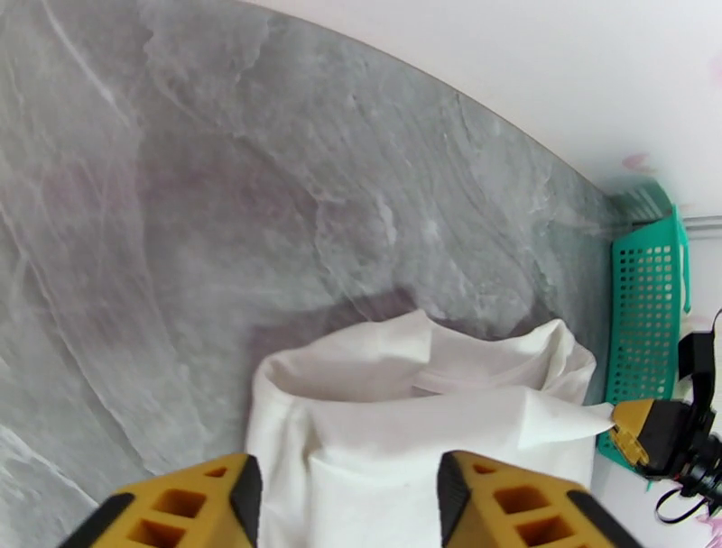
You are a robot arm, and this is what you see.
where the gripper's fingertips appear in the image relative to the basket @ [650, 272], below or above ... below
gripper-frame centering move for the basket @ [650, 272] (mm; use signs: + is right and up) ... 343, -56
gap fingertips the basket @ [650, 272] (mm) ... 420
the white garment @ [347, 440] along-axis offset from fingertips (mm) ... 26
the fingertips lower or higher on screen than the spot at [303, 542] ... higher
